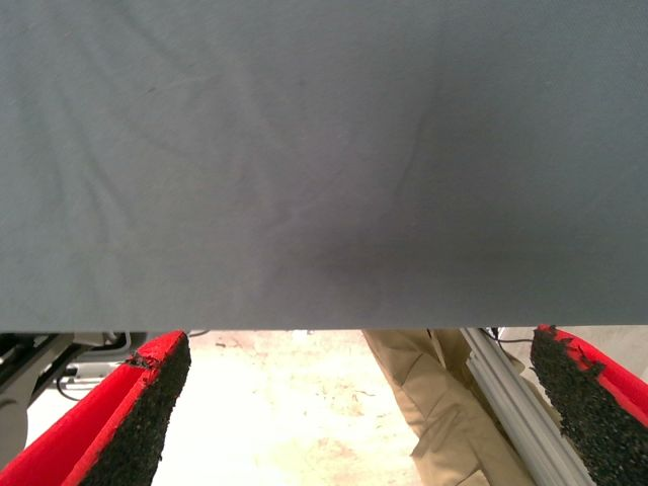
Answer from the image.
Query: From this vantage point, how far off is the point at (x=346, y=161)?
Result: 18.4 cm
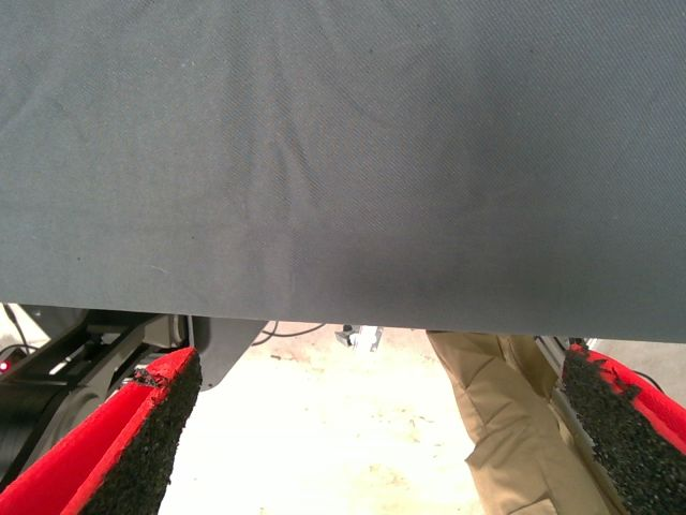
Query: From this vantage point, how far off is the point at (x=237, y=343)?
Result: 90.5 cm
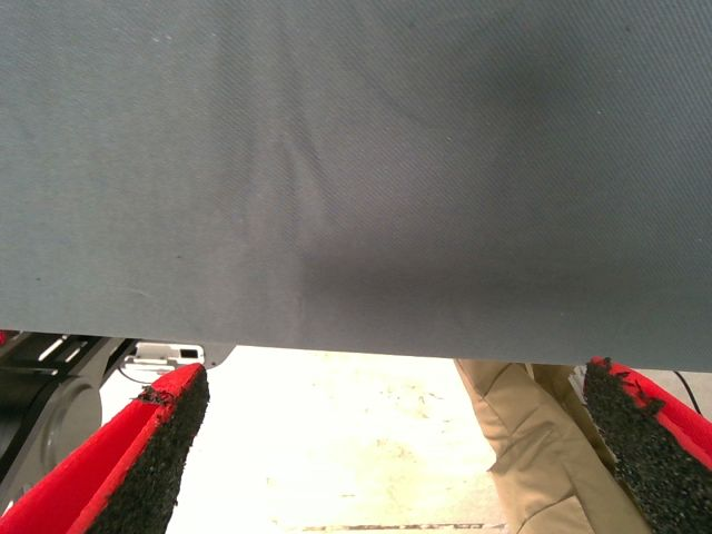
Query: From this vantage point, how far off is the point at (x=357, y=199)?
Result: 14.6 cm
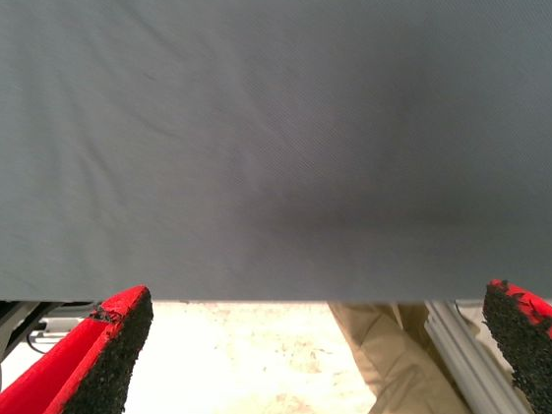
Query: From this vantage point, how far off is the point at (x=173, y=317)?
Result: 131.9 cm
